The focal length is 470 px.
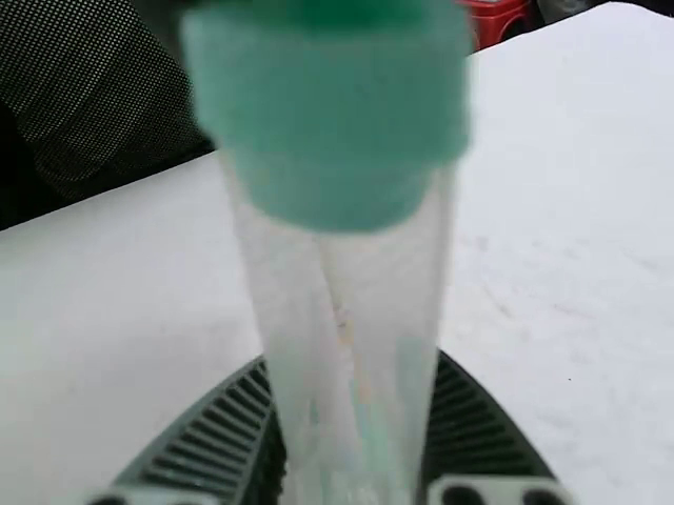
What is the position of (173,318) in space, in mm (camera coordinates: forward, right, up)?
(313, -109, -40)

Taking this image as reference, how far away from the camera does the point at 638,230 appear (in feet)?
0.959

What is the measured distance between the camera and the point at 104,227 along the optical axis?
1.325 feet

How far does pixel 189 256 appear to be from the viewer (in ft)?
1.164

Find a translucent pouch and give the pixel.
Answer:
(348, 347)

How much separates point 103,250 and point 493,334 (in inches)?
11.88

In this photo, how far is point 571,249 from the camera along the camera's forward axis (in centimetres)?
29.1

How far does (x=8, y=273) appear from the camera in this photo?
1.258 ft

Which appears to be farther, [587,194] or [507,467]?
[587,194]

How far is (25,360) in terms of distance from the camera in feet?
1.024

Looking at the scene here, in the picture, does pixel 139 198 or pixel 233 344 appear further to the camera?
pixel 139 198

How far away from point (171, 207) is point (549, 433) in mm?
327

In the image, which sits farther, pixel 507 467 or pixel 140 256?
pixel 140 256

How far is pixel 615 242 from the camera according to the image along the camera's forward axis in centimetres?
28.9

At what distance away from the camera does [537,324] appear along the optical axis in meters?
0.258

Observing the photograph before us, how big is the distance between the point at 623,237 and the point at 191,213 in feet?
1.031

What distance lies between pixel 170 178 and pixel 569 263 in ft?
1.115

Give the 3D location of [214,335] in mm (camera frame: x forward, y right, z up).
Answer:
(294, -77, -48)
